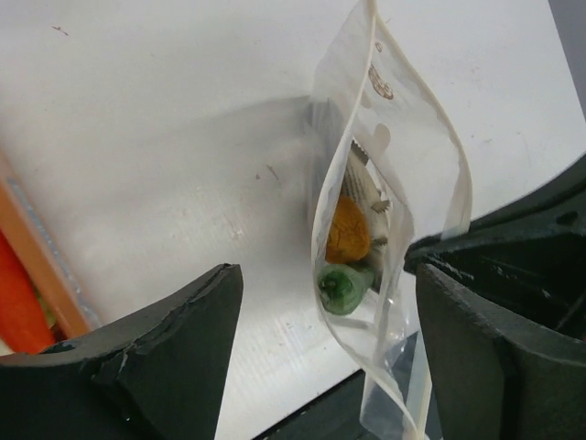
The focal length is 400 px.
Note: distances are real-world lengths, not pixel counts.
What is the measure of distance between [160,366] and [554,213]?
0.170 meters

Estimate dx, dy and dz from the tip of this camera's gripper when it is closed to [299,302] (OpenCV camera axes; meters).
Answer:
(-0.005, 0.066, 0.261)

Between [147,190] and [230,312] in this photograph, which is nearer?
[230,312]

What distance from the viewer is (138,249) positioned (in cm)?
36.5

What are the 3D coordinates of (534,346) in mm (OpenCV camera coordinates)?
(43, 23, 67)

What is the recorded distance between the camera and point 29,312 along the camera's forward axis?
7.25 inches

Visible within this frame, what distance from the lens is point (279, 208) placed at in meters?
0.406

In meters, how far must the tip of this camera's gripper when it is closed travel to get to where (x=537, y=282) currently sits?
0.111

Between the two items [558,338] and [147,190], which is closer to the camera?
[558,338]

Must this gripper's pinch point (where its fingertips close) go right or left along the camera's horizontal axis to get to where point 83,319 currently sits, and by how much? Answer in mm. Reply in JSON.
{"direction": "left", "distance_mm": 117}

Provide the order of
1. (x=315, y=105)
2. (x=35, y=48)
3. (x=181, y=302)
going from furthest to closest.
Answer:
(x=315, y=105)
(x=35, y=48)
(x=181, y=302)

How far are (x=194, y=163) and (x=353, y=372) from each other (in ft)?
0.906

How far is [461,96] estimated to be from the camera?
1.560 ft

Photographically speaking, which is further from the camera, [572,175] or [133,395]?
[572,175]

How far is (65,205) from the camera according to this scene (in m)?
0.349

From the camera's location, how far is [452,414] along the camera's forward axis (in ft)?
0.322

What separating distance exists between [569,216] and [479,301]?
0.099 metres

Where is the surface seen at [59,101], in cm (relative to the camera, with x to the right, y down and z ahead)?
(-19.7, -10.0, 35.0)

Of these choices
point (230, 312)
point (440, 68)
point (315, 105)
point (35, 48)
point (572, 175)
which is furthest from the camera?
point (440, 68)

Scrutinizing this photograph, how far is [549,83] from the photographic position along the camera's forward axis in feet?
1.730

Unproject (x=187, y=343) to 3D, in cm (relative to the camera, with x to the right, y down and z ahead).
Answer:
(-2.5, 2.9, 9.5)

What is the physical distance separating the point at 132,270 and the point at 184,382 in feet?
0.961

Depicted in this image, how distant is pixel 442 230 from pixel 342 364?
10.66 inches

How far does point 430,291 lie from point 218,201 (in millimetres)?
293

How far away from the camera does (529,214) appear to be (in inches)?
7.05

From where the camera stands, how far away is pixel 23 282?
0.190m

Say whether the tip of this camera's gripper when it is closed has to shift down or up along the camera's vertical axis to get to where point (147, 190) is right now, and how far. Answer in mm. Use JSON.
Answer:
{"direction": "up", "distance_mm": 46}
